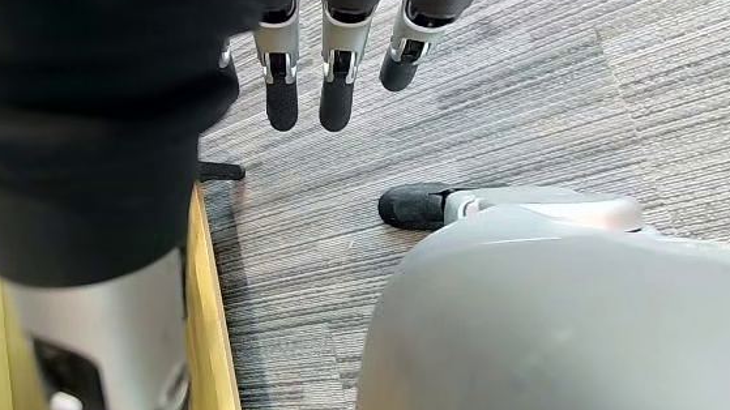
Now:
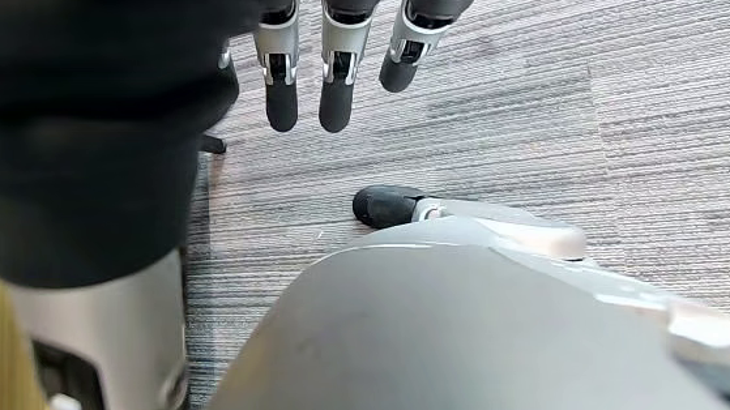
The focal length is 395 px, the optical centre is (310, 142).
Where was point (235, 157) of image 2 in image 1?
[255, 180]
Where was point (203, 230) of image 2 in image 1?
[235, 257]
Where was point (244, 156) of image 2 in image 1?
[263, 177]
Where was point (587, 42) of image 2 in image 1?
[590, 5]
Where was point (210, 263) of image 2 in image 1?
[248, 288]
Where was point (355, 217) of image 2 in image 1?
[383, 221]
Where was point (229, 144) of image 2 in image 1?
[247, 168]
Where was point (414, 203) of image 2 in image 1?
[442, 198]
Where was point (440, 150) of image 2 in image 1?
[458, 140]
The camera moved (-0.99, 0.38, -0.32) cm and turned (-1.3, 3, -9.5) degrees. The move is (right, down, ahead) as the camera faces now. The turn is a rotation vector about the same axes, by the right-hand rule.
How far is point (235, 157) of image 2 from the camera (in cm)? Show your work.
In image 1: (255, 180)
Lens distortion: small
Without the rotation = (255, 180) rotated by (1.3, -3, 9.5) degrees = (229, 160)
Parallax in x = 229 − 235 = -6 px, too small to triangulate
Depth by eye ≈ 68.5 cm
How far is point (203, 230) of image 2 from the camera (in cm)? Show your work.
In image 1: (235, 257)
Lens distortion: small
Without the rotation = (235, 257) rotated by (1.3, -3, 9.5) degrees = (197, 233)
Parallax in x = 197 − 203 = -6 px, too small to triangulate
Depth by eye ≈ 69.4 cm
